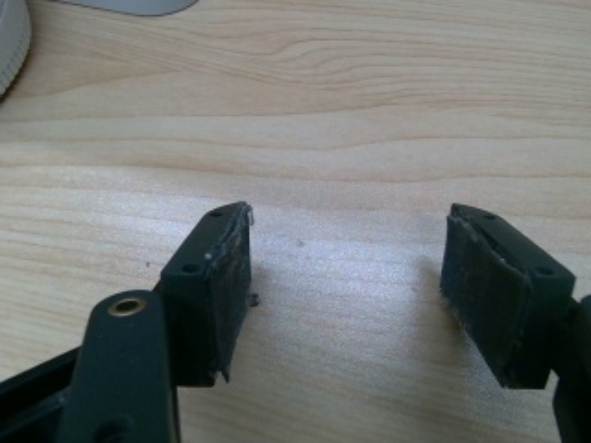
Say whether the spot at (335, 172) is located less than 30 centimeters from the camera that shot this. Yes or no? Yes
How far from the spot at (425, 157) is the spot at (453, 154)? 0.9 centimeters
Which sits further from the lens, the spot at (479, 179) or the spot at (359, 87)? The spot at (359, 87)
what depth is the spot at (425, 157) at 12.7 centimeters
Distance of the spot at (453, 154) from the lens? 12.7 centimeters
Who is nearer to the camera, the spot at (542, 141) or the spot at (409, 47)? The spot at (542, 141)
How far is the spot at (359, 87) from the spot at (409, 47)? 3.1 centimeters
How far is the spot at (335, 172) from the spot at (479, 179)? 4.5 centimeters
